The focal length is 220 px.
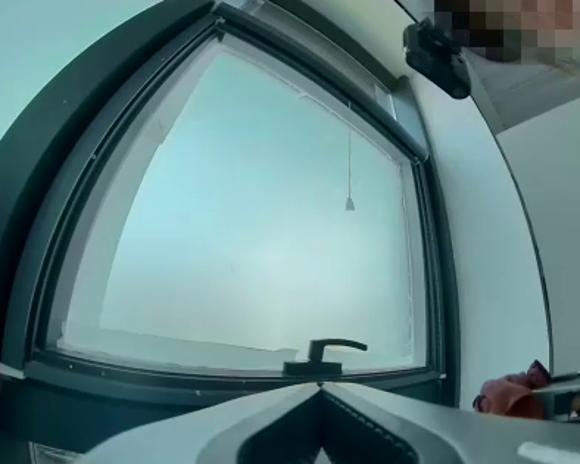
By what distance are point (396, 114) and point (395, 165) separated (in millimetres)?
440

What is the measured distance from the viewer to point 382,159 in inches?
30.53

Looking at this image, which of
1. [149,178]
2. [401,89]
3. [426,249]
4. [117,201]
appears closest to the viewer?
[117,201]

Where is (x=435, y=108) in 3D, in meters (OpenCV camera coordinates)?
(0.641, -0.601, 0.872)

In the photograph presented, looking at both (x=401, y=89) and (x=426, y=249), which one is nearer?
(x=426, y=249)

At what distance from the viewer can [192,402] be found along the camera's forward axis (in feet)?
0.633

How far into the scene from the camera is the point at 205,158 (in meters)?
0.410

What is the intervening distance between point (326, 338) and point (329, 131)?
0.569 metres

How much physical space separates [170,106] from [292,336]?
49.8 cm

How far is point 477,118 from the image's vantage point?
0.670 meters

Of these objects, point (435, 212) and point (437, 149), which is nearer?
point (435, 212)

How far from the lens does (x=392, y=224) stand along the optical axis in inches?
26.08

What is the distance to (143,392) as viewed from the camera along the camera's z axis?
176 millimetres

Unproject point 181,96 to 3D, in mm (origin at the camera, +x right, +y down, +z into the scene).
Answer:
(-225, -287, 427)

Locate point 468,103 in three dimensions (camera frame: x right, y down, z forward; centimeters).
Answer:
(71.0, -57.0, 72.1)

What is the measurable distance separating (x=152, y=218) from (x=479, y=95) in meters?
1.820

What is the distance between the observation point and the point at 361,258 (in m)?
0.532

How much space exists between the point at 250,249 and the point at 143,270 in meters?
0.175

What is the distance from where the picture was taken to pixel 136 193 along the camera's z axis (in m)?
0.324

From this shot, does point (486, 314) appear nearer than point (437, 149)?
Yes

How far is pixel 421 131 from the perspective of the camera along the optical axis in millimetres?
861

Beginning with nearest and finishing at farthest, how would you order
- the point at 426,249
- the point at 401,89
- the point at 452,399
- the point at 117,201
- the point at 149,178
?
the point at 117,201 < the point at 149,178 < the point at 452,399 < the point at 426,249 < the point at 401,89

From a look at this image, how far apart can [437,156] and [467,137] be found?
138 millimetres
